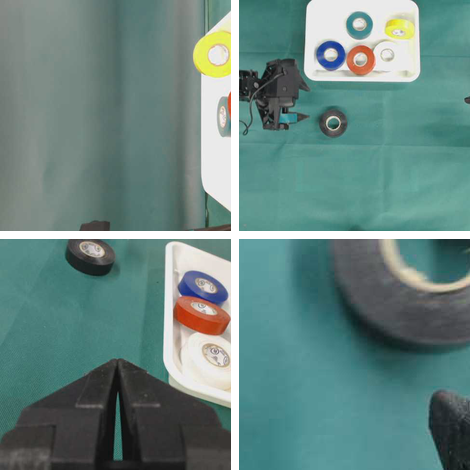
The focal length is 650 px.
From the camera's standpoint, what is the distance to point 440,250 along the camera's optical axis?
23.0 cm

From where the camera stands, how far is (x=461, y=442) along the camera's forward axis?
13.8cm

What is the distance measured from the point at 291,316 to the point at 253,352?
1.8 cm

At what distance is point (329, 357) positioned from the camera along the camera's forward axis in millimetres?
221

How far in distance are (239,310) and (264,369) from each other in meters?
0.022

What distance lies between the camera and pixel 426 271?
229 millimetres

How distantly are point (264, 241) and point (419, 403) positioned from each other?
77mm

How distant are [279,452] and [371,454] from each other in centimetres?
3.0

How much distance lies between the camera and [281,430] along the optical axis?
0.216 m

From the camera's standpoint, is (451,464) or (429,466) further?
(429,466)

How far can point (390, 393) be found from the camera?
0.221 metres

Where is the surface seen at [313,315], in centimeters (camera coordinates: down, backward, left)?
(-1.3, -22.3, 1.4)

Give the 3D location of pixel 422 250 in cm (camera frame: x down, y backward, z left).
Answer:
(-3.6, -23.0, -2.3)

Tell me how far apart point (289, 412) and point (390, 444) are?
0.116 ft

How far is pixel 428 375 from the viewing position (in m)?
0.223

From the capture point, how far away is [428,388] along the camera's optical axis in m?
0.223

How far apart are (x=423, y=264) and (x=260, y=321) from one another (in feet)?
0.195

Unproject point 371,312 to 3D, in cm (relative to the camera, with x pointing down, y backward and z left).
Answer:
(-1.3, -20.8, -0.5)

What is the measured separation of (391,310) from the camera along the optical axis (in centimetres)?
20.9

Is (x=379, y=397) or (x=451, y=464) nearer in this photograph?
(x=451, y=464)
